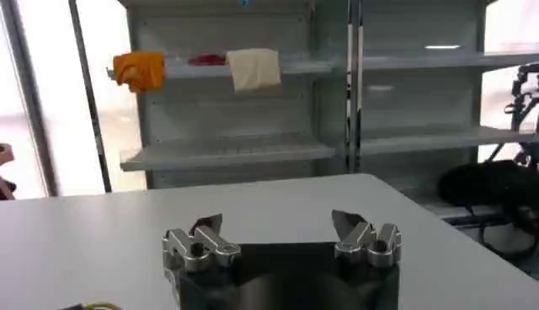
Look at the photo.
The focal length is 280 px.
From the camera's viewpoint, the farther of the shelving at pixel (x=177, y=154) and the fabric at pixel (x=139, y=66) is the shelving.
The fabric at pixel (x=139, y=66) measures 19 centimeters across.
